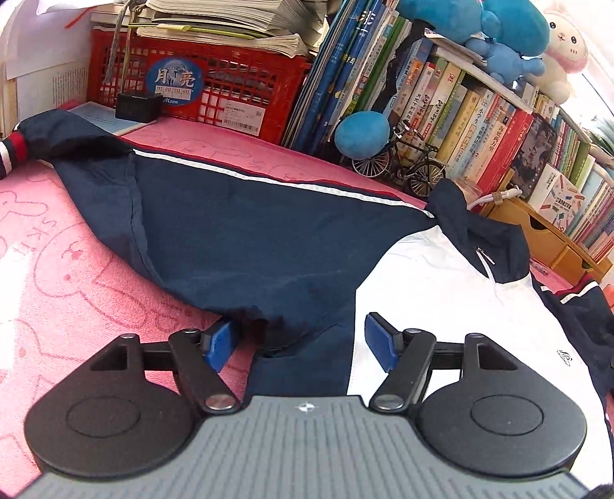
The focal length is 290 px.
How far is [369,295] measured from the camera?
0.214m

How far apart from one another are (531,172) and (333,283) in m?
0.483

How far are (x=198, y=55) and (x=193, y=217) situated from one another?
266 mm

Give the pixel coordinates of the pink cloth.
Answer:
(58,276)

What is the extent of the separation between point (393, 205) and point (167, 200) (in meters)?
0.245

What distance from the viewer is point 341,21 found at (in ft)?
0.937

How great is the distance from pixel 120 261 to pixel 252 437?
6.53 inches

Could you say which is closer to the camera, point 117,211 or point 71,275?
point 71,275

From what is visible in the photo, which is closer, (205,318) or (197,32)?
(205,318)

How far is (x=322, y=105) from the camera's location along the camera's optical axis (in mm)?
363

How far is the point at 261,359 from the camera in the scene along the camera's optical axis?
0.456 feet

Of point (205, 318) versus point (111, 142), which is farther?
point (111, 142)

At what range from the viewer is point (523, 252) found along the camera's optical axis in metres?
0.336

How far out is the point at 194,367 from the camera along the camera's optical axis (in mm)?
75

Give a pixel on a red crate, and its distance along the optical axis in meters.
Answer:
[200, 85], 0.343 meters

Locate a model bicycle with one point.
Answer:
[403, 165]

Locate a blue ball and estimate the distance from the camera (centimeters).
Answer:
(363, 129), 35.0 centimeters

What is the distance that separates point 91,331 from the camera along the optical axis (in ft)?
0.401

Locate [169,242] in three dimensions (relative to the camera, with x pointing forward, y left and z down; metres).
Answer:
(0.191, 0.099, -0.005)

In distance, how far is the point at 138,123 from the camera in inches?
12.95

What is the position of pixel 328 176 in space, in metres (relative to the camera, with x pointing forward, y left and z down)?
(0.369, -0.029, -0.095)
